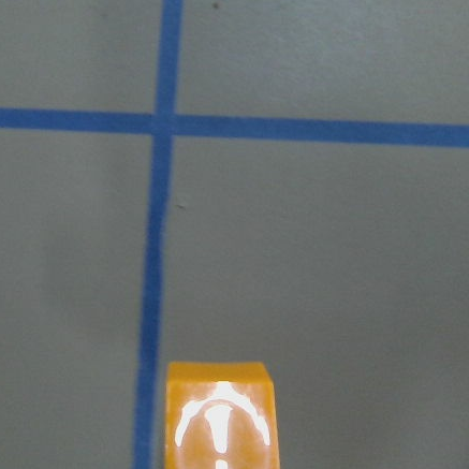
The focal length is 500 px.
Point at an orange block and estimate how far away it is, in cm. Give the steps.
Location: (221, 424)
Endpoints: (165, 429), (276, 429)
Apparent size = 276 - 165 = 111 px
Physical size ≈ 3.0 cm
Depth = focal length * physical size / apparent size = 500 * 3.0 / 111 = 13.5 cm
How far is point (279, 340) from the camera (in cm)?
22.5
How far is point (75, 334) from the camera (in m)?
0.238
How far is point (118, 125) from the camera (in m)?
0.239
